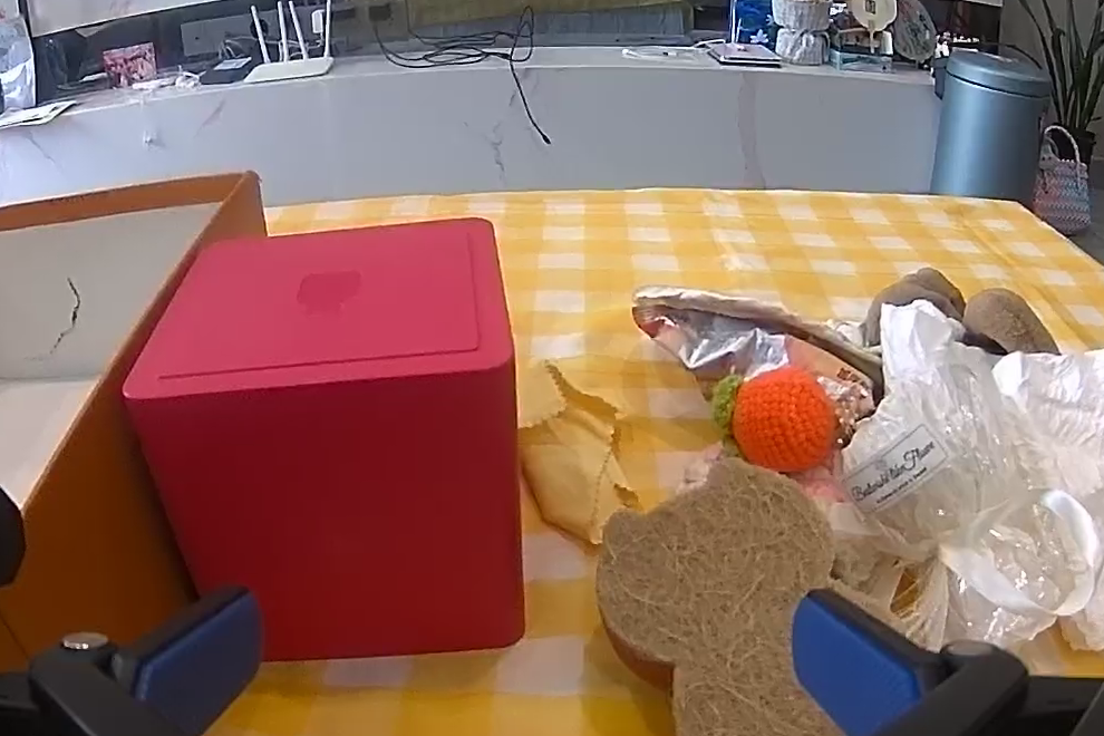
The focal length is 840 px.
Q: Which object lies further away from the lens, the bear-shaped loofah sponge @ <712, 606> or the yellow cloth @ <578, 449>? Answer in a sentence.
A: The yellow cloth is the farther one.
Q: Please identify which of the orange crochet fruit @ <784, 416> and the red lidded box @ <344, 427> is nearest the camera. Answer in a sentence.
A: Pretty sure it's the red lidded box.
Q: Report the point-to-point distance between the orange crochet fruit @ <784, 416> and the red lidded box @ <344, 427>. A rough figure will do. Answer in a sentence.
A: They're about 170 millimeters apart.
Q: How long does the red lidded box @ <344, 427> measure from end to end? A rough figure will do. Tell me briefly.
A: Around 161 millimeters, longest side.
Q: Distance between the bear-shaped loofah sponge @ <712, 606> and the yellow cloth @ <578, 449> please
A rough figure will do. Tell me briefly.
A: Just about 139 millimeters.
